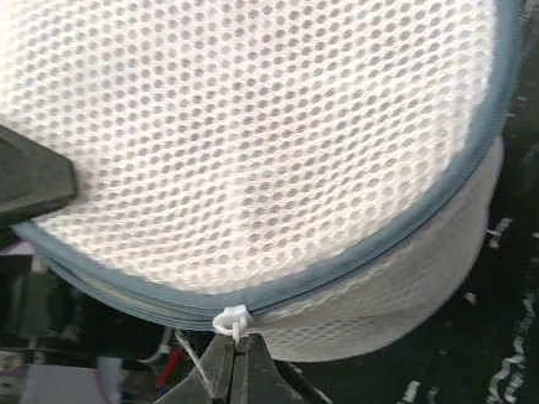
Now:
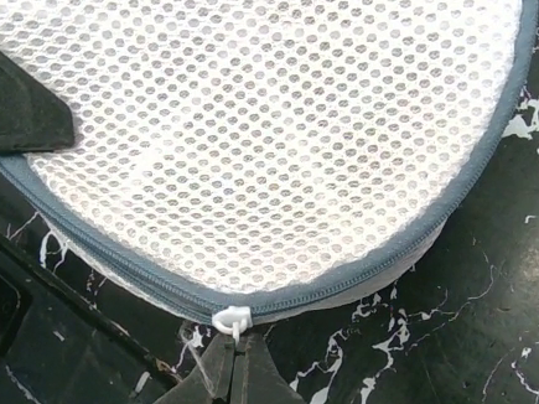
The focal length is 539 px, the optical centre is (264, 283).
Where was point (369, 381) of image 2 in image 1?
out of view
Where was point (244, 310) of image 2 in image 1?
moved
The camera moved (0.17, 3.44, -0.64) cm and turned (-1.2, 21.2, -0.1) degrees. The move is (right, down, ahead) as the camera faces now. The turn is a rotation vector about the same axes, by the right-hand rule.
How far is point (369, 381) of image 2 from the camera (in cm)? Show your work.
In image 1: out of view, so can't triangulate
Estimated depth ≈ 25.3 cm
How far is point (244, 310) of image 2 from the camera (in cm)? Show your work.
In image 1: it moved, so can't triangulate
Estimated depth ≈ 13.9 cm
